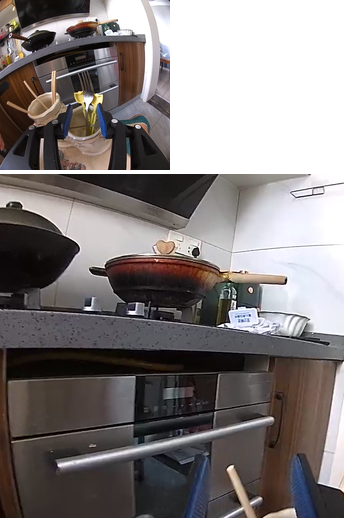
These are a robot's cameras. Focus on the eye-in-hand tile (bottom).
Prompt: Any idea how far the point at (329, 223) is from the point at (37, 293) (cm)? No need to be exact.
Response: 105 centimetres.

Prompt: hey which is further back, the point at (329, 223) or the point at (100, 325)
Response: The point at (329, 223).

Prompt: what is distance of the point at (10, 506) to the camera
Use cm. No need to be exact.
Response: 35 centimetres.

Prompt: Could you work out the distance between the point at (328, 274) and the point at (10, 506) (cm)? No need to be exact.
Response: 118 centimetres.

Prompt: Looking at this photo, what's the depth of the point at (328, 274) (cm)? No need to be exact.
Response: 105 centimetres.

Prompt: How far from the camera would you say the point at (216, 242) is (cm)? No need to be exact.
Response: 137 centimetres.

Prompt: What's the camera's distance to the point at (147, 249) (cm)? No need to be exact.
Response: 115 centimetres.

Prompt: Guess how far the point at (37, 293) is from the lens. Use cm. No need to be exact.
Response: 61 centimetres.

